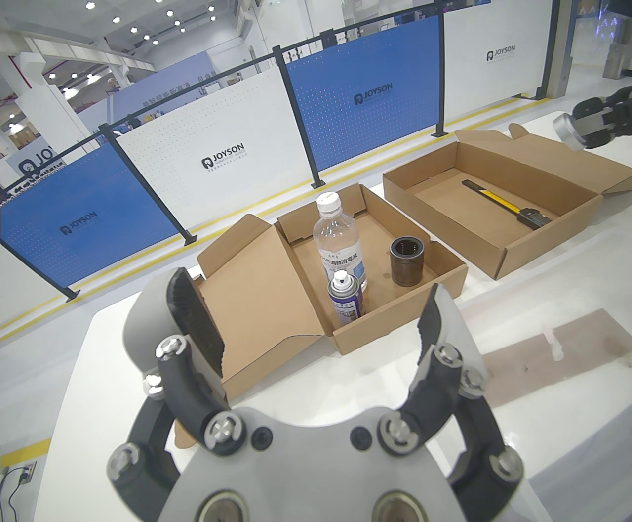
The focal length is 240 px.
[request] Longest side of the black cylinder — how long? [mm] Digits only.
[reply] 83
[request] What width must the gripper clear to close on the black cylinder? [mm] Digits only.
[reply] 48
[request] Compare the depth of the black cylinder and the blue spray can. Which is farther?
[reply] black cylinder
